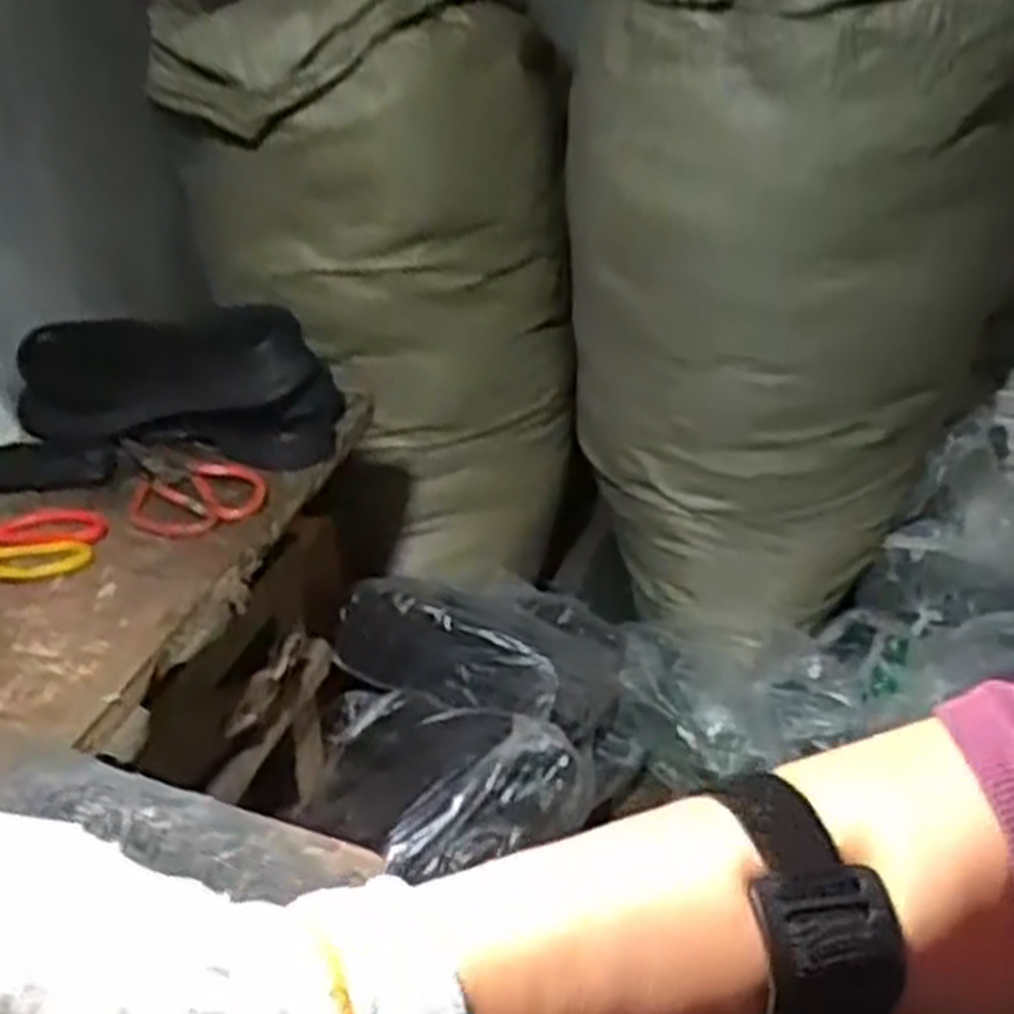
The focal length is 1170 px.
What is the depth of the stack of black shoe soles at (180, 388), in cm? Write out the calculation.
Opposite edges: (20, 395), (344, 397)
True span ≈ 30.3 cm
Apparent span = √((344 − 20)² + (397 − 395)²) = 324 px
Depth = focal length × true span / apparent span = 1170 × 30.3 / 324 = 109.4 cm
